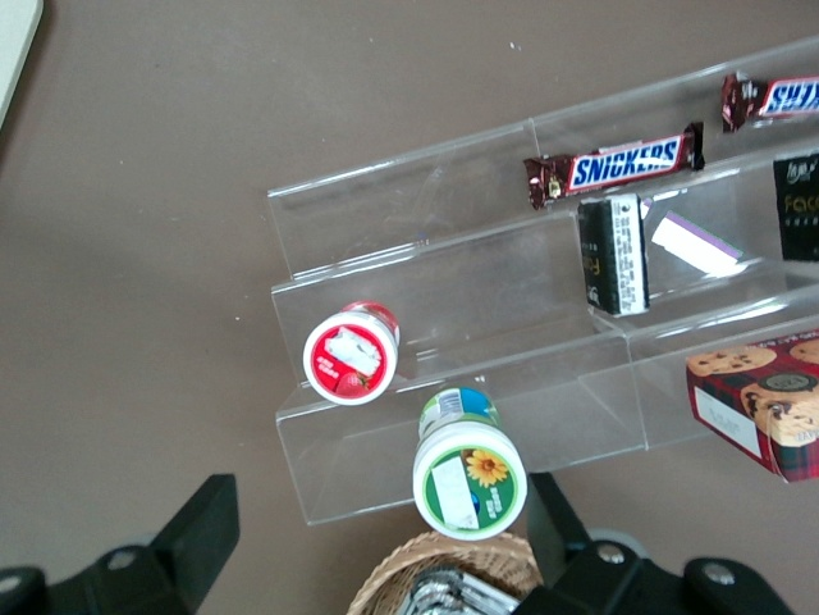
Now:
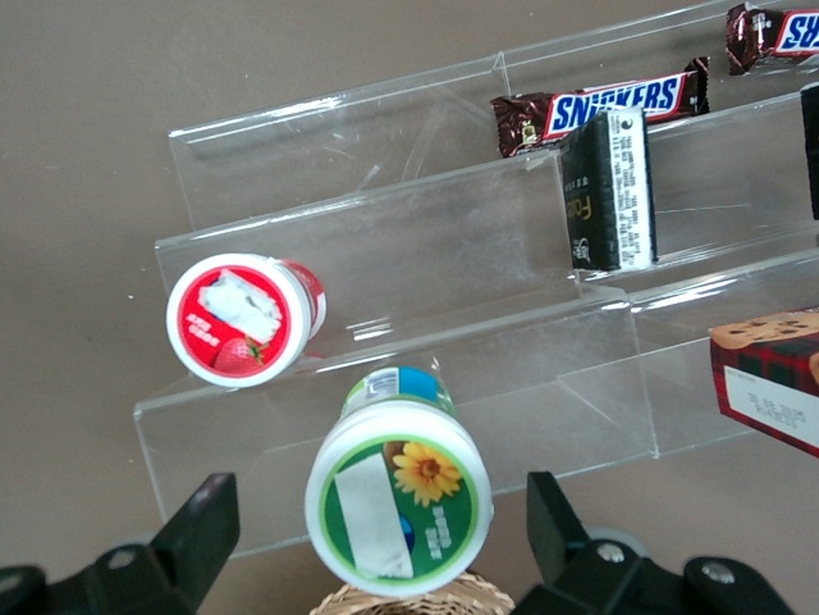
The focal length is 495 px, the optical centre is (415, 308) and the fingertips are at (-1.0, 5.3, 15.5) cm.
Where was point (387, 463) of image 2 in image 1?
[463, 462]
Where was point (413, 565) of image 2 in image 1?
[479, 522]
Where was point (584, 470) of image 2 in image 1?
[592, 459]
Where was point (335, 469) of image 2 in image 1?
[432, 466]
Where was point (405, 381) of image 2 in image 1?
[465, 401]
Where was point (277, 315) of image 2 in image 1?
[377, 357]
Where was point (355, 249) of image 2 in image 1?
[419, 290]
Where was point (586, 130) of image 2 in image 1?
[595, 209]
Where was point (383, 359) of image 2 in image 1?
[448, 380]
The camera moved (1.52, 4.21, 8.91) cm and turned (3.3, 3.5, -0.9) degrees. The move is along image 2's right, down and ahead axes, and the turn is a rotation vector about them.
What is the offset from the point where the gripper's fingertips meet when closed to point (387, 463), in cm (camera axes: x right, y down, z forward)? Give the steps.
Same point in image 1: (463, 462)
Lens distortion: small
Corrected for the turn = (463, 462) rotated by (-3.3, -3.5, 0.9) degrees = (431, 494)
Parallax in x = 431 − 387 = 44 px
Pixels from centre = 431 − 415 = 16 px
Depth = (focal length × move right − pixels from centre × move ahead) ÷ parallax = (495 × 1.52 − 16 × 8.91) ÷ 44 = (752.4 − 142.56) ÷ 44 = 609.84 ÷ 44 = 13.9 cm
Right of the camera = (x − centre x) × depth ÷ focal length = (387 − 415) × 13.9 ÷ 495 = -0.8 cm
Down from the camera = (y − centre y) × depth ÷ focal length = (463 − 308) × 13.9 ÷ 495 = 4.4 cm
From the fingertips = (right, down, depth) − fingertips = (-0.8, 4.4, 13.9) − (-1.0, 5.3, 15.5) = (0.2, -0.9, -1.6) cm
Between the fingers? maybe
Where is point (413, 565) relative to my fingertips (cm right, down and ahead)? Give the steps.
Same point in image 1: (479, 522)
Lens distortion: small
Corrected for the turn = (479, 522) rotated by (-3.3, -3.5, 0.9) degrees = (446, 556)
Parallax in x = 446 − 413 = 33 px
Pixels from centre = 446 − 415 = 31 px
Depth = (focal length × move right − pixels from centre × move ahead) ÷ parallax = (495 × 1.52 − 31 × 8.91) ÷ 33 = (752.4 − 276.21) ÷ 33 = 476.19 ÷ 33 = 14.4 cm
Right of the camera = (x − centre x) × depth ÷ focal length = (413 − 415) × 14.4 ÷ 495 = -0.1 cm
Down from the camera = (y − centre y) × depth ÷ focal length = (565 − 308) × 14.4 ÷ 495 = 7.5 cm
From the fingertips = (right, down, depth) − fingertips = (-0.1, 7.5, 14.4) − (-1.0, 5.3, 15.5) = (0.9, 2.2, -1.1) cm
Between the fingers? no
